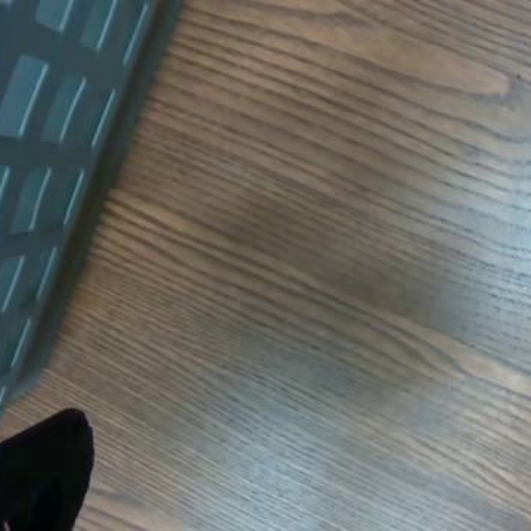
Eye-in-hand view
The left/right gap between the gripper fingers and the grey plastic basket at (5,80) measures 9.9 cm to the left.
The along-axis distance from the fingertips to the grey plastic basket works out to 8.1 cm.
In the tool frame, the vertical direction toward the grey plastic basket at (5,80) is up.
